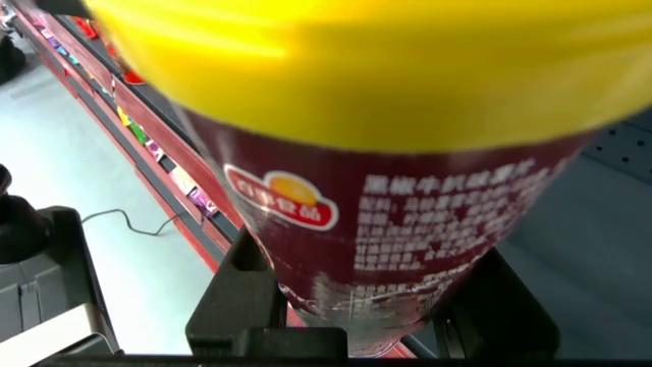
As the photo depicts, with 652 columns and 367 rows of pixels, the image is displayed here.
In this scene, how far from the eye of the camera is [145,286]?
51.33 inches

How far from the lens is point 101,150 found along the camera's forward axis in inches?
69.89

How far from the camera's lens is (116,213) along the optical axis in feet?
5.02

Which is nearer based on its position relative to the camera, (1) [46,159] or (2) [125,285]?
(2) [125,285]

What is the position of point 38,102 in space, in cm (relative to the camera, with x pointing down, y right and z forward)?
(-50.6, -180.5, 210.6)

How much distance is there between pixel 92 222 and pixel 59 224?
1226 millimetres

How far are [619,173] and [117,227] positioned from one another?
168.3 centimetres

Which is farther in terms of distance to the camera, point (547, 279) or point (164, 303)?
point (164, 303)

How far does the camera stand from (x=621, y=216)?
315mm

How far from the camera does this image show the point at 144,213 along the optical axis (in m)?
1.50

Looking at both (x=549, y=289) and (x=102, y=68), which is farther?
(x=102, y=68)

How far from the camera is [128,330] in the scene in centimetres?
121.3

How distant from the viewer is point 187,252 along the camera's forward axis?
135.8cm

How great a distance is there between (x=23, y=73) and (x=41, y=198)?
1286 mm

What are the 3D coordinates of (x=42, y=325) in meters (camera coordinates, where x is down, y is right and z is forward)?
(0.172, -0.339, 0.402)

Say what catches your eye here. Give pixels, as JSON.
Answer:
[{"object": "can", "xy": [408, 234]}]

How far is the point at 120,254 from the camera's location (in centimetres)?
140.4

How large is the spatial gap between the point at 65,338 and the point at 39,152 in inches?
76.53
